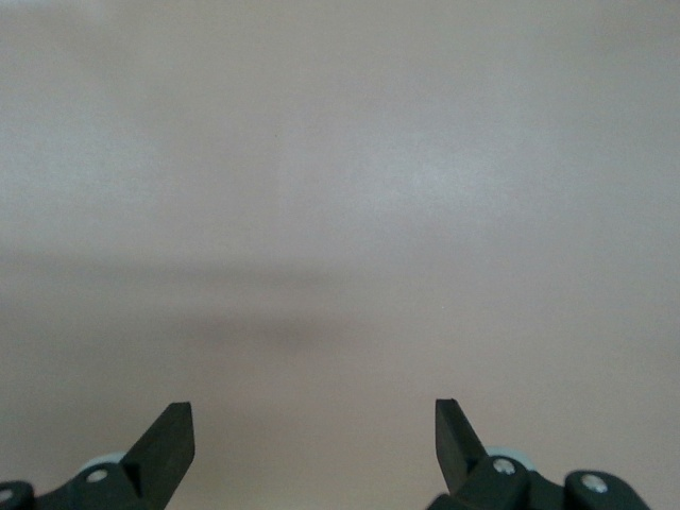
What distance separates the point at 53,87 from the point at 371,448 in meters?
0.732

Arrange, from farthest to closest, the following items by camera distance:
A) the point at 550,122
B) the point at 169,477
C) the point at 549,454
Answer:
the point at 549,454 > the point at 550,122 > the point at 169,477

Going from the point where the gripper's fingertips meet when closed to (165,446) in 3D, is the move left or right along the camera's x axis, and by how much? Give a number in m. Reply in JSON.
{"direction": "left", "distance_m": 0.044}

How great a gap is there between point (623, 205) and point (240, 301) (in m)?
0.578

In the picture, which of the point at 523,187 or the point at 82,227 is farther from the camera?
the point at 82,227

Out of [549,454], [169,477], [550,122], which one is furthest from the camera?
[549,454]

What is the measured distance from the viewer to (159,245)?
24.63 inches

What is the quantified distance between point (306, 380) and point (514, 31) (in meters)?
0.592

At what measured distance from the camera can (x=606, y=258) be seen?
594 millimetres

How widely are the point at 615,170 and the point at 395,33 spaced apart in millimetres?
369

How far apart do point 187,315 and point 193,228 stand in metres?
0.134

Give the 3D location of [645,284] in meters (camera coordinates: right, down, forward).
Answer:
(0.442, 0.040, 0.594)

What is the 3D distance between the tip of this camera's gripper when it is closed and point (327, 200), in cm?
46.5

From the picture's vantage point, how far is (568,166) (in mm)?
584

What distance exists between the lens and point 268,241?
61.7 cm

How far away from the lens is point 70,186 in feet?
2.045

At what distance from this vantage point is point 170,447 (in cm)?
13.0

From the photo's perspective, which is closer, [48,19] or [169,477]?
[169,477]

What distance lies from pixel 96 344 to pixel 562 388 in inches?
28.54

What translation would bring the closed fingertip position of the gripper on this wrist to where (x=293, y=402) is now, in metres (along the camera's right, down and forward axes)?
(-0.065, 0.167, 0.475)

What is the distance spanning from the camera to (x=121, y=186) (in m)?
0.619

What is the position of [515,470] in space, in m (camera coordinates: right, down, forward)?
(0.044, 0.054, 0.103)

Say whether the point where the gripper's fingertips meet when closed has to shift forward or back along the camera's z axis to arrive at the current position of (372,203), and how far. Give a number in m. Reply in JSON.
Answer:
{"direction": "forward", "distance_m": 0.440}

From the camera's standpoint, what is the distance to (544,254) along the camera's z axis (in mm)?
598

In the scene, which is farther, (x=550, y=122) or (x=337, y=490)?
(x=337, y=490)

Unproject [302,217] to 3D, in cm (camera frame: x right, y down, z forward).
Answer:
(-6.0, -5.8, 61.1)

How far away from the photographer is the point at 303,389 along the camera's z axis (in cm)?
63.6
